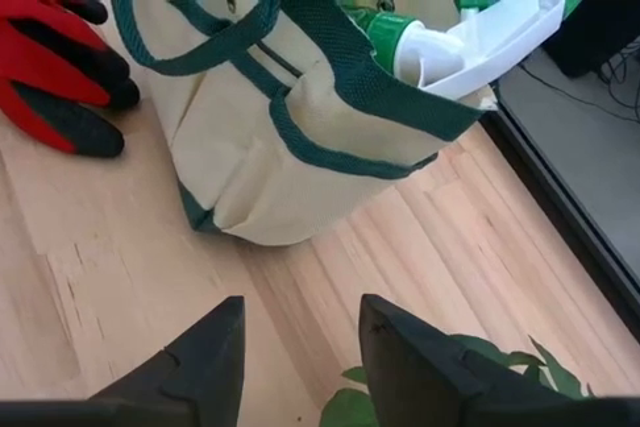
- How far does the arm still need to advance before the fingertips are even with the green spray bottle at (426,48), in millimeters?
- Roughly 108 millimeters.
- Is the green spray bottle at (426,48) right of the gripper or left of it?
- Right.
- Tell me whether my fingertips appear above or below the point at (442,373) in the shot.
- Above.
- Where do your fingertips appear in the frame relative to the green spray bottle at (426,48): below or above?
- Below.
